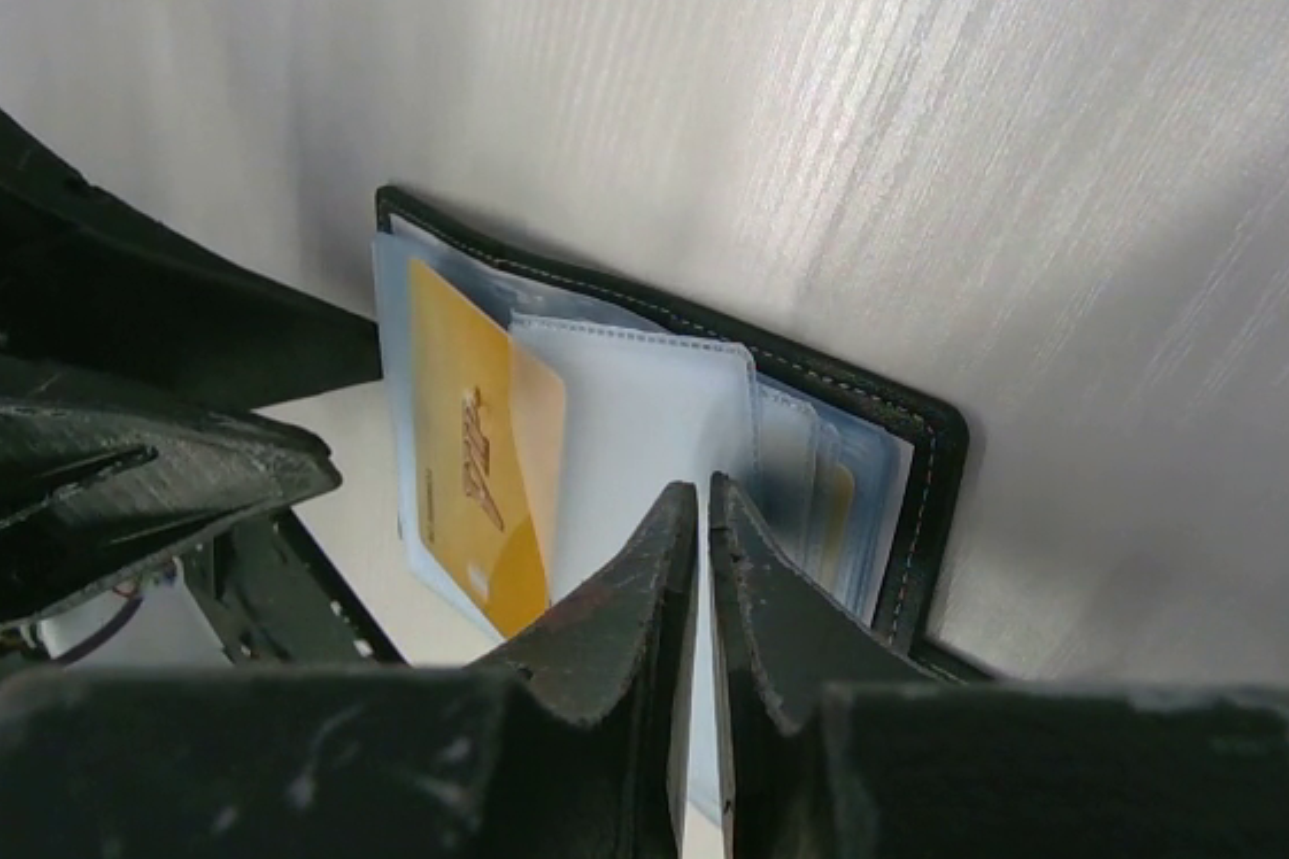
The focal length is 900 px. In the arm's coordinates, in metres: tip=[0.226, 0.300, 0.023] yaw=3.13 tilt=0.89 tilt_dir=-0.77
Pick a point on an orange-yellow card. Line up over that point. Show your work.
Orange-yellow card: at (485, 398)
Going straight down, the gripper lands at: (757, 475)
Error right in the image ≈ -0.055 m
Error up in the image ≈ 0.005 m
Image right, in the arm's axes = (cos(yaw), sin(yaw)) = (cos(3.13), sin(3.13)) = (-1.000, 0.012)
Image up, in the arm's axes = (-sin(yaw), cos(yaw)) = (-0.012, -1.000)
Move = error right × image right + error up × image up = -0.055 × (-1.000, 0.012) + 0.005 × (-0.012, -1.000) = (0.055, -0.006) m
Target = tip + move = (0.226, 0.300) + (0.055, -0.006) = (0.281, 0.294) m
Length of the move = √(0.055² + (-0.006)²) = 0.055 m
Lined up before moving (within 0.02 m)? 0.055 ≥ 0.02, so no
